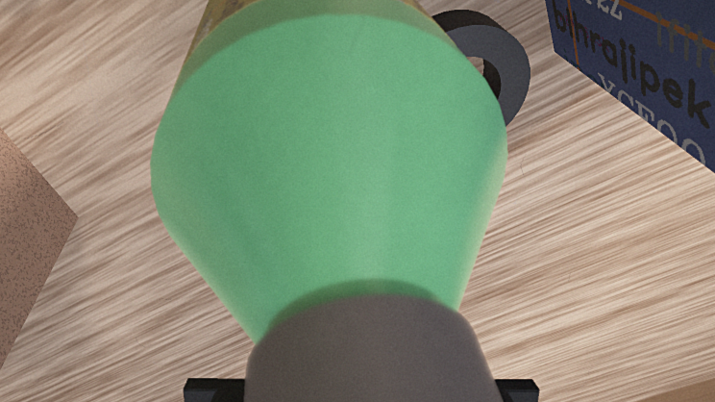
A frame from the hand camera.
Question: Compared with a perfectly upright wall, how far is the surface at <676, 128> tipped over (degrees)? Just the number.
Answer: 0

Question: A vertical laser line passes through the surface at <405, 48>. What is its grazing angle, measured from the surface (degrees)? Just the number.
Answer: 33

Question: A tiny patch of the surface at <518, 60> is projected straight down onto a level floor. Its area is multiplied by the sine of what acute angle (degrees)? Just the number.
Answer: 90

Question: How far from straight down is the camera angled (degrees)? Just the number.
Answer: 40

